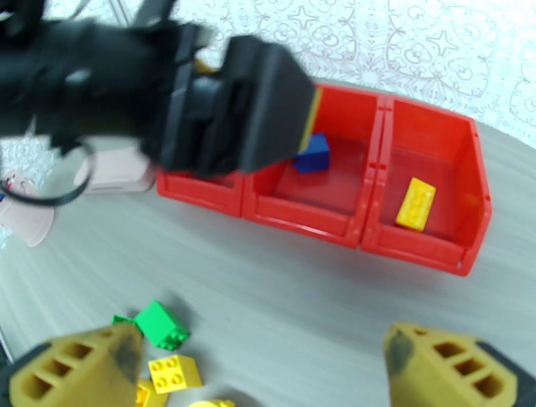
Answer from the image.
<question>Which object has the smaller distance to the gripper's fingertips, the green lego at 157,321 or the yellow lego at 414,212?
A. the yellow lego B. the green lego</question>
<answer>B</answer>
<question>Is rightward gripper motion going to take it toward the blue lego at 313,158?
A. No B. Yes</question>
<answer>B</answer>
<question>Is the blue lego at 313,158 down or up from the green lego at 157,321, going by the image?
A. down B. up</question>
<answer>B</answer>
